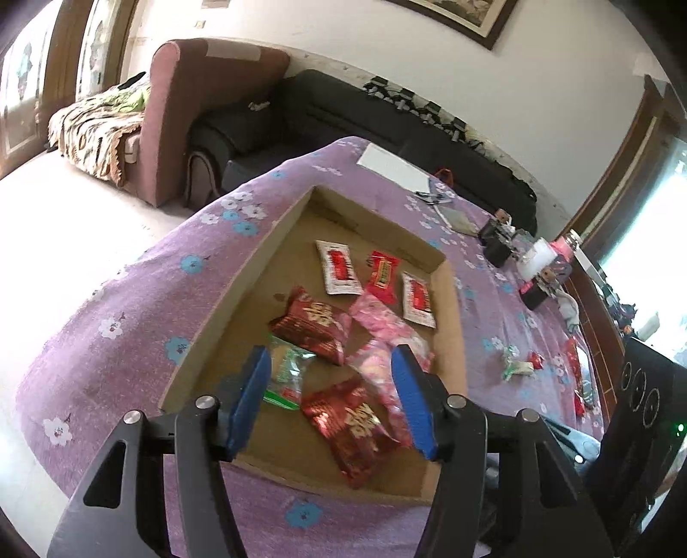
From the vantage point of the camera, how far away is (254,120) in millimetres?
1178

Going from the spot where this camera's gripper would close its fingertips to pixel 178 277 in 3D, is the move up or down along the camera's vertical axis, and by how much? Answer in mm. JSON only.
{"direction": "up", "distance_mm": 38}

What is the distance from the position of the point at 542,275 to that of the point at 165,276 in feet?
2.065

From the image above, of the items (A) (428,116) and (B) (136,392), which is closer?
(B) (136,392)

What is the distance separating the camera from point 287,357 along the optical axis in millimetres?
178

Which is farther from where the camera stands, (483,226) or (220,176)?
(220,176)

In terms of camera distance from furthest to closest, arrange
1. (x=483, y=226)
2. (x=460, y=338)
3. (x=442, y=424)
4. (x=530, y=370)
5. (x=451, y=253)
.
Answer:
(x=483, y=226), (x=451, y=253), (x=530, y=370), (x=460, y=338), (x=442, y=424)

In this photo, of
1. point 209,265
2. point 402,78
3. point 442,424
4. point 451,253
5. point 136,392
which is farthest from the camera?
point 402,78

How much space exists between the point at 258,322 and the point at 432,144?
1.534 m

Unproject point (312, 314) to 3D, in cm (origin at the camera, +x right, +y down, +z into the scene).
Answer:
(-1.5, 2.5, 20.6)

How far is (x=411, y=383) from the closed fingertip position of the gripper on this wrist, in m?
0.052

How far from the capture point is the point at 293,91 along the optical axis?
130.7 cm

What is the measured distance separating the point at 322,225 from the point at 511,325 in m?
0.351

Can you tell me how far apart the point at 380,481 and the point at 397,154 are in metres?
1.545

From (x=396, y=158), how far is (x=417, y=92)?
1130mm

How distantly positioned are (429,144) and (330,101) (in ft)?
2.095

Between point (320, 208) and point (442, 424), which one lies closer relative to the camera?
point (442, 424)

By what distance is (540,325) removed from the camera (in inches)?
16.61

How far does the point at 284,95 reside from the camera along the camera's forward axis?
52.23 inches

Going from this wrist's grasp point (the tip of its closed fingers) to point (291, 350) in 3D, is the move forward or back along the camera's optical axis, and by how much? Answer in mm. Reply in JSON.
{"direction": "forward", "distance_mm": 52}

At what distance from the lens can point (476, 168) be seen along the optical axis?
4.353 feet

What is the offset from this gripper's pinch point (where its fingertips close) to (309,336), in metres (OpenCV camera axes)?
(-0.016, 0.007, 0.070)

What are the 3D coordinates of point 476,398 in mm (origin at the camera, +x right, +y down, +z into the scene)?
(164, 131, 246)

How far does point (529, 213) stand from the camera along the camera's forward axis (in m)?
1.349

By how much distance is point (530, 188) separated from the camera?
4.465ft

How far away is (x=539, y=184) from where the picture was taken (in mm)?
1360

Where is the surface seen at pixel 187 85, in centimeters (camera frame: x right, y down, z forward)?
(-63.1, -86.4, 79.5)
